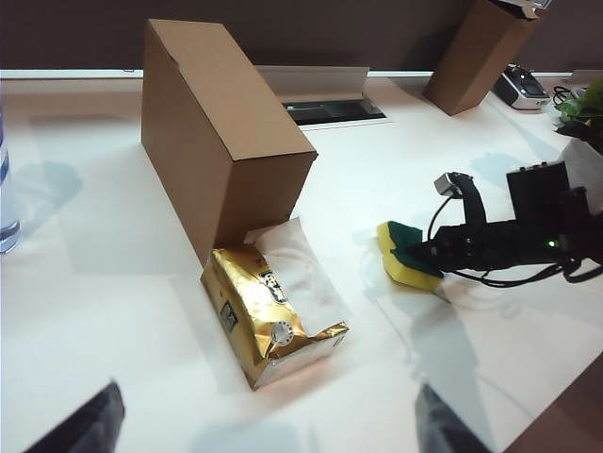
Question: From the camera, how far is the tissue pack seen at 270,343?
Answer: 39.4 centimeters

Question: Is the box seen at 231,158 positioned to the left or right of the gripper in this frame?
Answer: Left

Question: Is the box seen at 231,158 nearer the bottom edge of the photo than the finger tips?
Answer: No

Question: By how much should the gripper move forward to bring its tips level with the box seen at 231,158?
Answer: 28.7 centimeters

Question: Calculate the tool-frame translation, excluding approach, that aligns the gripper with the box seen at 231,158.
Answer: Left 6.1 centimeters, down 4.7 centimeters

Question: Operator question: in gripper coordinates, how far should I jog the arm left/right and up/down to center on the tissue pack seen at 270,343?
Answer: Left 2.9 centimeters, down 20.5 centimeters

